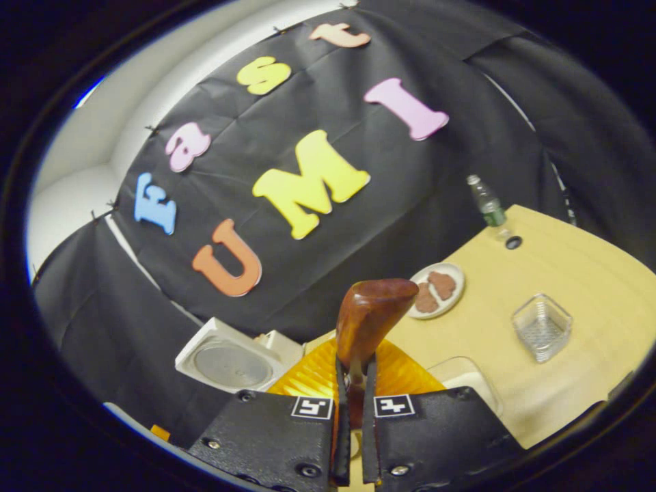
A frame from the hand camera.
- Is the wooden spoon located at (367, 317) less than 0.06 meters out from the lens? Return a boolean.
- false
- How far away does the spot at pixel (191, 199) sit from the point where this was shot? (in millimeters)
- 752 millimeters
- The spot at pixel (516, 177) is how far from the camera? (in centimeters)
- 60.0 centimeters
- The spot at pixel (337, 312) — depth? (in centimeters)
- 86.7 centimeters
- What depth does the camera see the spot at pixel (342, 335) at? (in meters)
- 0.098 meters
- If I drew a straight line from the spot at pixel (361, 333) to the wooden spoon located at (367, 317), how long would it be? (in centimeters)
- 1.2 centimeters
